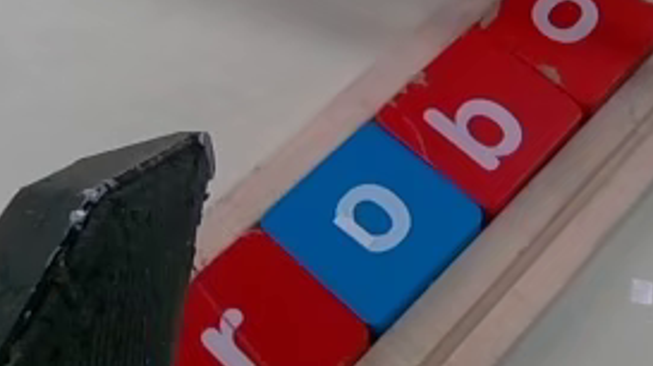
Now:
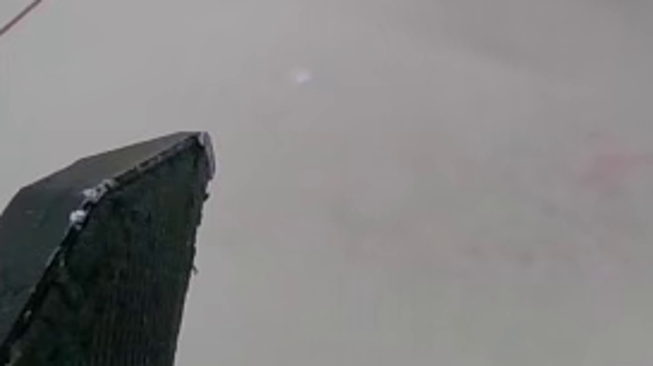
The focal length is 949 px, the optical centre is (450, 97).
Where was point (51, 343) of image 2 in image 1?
on the gripper
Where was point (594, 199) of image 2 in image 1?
out of view
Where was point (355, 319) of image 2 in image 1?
[89, 0]
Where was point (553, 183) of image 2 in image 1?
out of view
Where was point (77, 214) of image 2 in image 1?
on the gripper
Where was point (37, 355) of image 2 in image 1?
on the gripper
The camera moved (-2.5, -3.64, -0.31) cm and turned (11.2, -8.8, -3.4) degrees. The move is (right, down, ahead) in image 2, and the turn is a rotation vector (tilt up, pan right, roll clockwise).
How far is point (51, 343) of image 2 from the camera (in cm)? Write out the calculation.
Match in image 1: it moves with the camera, so can't triangulate
Estimated depth: about 6.6 cm
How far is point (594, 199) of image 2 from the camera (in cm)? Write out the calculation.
Match in image 1: out of view, so can't triangulate
Estimated depth: about 25.0 cm
